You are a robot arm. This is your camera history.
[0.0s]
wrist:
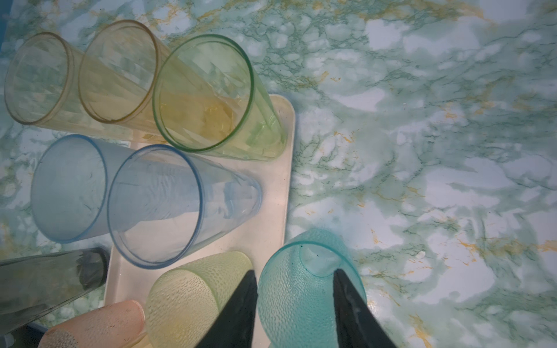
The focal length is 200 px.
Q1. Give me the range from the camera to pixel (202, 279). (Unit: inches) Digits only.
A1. 6.9

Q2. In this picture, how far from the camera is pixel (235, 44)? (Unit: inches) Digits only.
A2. 5.5

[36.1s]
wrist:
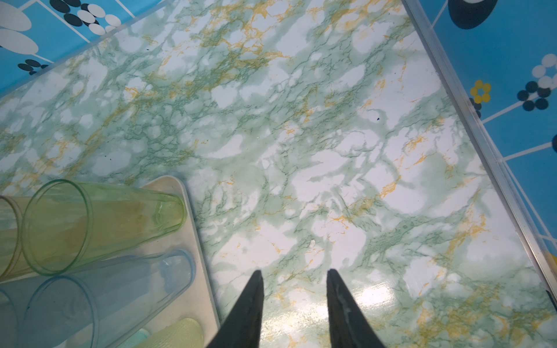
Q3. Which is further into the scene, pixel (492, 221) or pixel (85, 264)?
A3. pixel (492, 221)

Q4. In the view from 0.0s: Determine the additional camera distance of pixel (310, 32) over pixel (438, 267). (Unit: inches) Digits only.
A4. 2.3

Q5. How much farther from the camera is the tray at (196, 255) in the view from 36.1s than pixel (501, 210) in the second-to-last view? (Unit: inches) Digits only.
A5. 3.2

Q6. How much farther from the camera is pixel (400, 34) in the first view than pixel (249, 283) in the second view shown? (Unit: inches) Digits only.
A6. 7.1

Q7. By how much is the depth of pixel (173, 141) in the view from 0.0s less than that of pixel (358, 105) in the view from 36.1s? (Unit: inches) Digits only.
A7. 5.8

